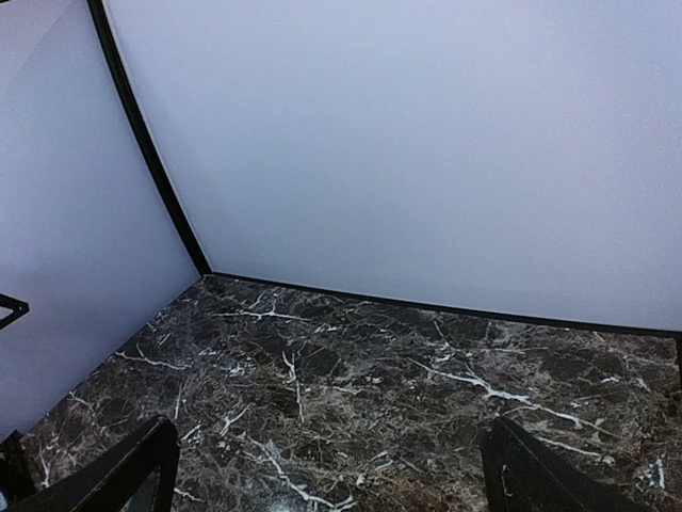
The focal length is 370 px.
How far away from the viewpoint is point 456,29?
38.8 cm

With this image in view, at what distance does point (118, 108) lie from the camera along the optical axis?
2.656ft

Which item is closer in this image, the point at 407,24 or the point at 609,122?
the point at 609,122

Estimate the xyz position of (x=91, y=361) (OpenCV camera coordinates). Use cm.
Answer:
(-61.9, 26.9, 77.9)

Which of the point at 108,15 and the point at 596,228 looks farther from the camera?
the point at 108,15

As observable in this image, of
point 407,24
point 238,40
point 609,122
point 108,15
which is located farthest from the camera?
point 108,15

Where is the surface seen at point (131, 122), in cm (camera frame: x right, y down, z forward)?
(-53.6, -36.2, 83.8)

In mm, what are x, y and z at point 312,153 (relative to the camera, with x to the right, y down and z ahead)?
(-32, -183, 628)

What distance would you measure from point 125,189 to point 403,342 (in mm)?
787

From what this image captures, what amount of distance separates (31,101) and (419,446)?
1041 mm

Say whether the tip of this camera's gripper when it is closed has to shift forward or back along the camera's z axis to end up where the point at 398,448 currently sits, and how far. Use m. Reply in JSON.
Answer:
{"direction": "forward", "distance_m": 0.320}

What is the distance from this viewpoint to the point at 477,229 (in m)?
0.532

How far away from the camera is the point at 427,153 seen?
51.3cm

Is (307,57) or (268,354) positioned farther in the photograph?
(268,354)

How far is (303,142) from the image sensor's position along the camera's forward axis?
2.056 feet

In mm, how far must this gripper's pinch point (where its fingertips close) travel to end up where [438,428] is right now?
394

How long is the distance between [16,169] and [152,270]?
0.467 metres

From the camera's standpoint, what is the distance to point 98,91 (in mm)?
752

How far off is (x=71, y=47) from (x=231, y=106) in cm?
52.1

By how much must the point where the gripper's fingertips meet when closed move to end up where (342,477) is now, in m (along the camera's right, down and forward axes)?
(0.014, 0.222, 0.305)

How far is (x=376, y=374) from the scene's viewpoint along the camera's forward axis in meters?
0.535

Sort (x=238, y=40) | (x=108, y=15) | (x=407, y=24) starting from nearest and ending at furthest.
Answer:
(x=407, y=24), (x=238, y=40), (x=108, y=15)

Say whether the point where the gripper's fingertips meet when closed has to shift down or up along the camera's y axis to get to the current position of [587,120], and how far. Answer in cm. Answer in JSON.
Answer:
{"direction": "up", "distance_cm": 22.2}

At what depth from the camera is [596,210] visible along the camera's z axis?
1.335ft

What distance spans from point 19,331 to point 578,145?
1.115 meters

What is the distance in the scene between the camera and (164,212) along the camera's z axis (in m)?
0.962

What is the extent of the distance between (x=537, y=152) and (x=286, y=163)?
44.4 centimetres
